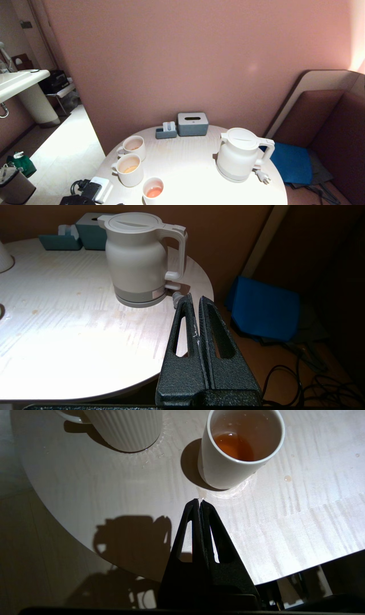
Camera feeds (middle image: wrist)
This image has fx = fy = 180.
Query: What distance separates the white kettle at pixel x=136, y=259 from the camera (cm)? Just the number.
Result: 36.6
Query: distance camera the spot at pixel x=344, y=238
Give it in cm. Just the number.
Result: 67.3
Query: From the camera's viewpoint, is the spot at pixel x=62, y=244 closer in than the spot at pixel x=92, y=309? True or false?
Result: false
